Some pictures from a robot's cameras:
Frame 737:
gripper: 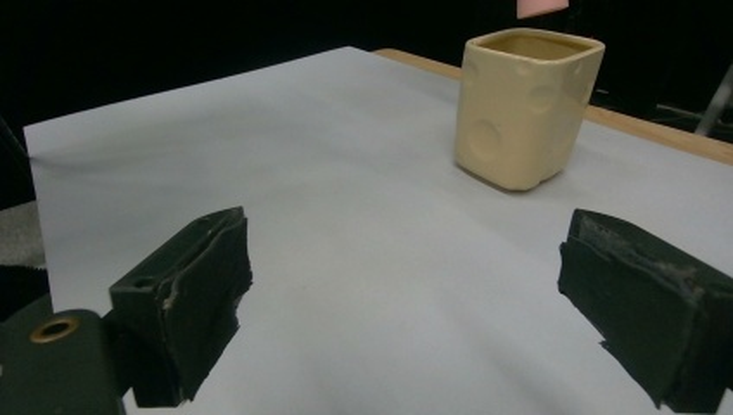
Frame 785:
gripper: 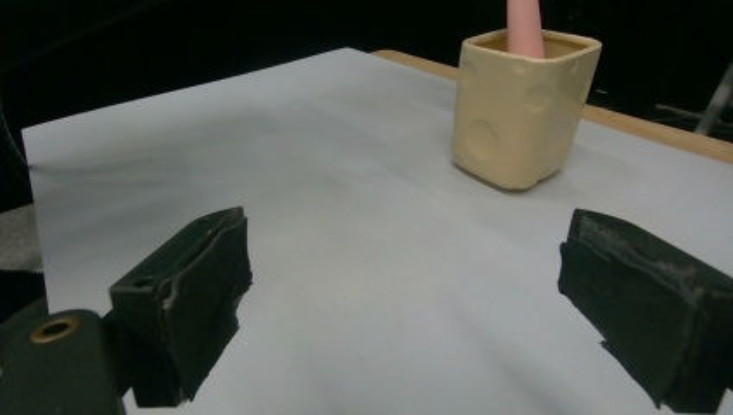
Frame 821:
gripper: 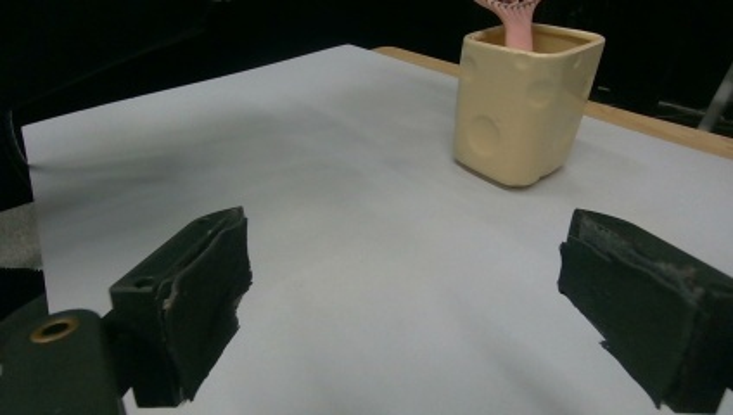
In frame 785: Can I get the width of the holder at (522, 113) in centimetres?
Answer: 9.8 cm
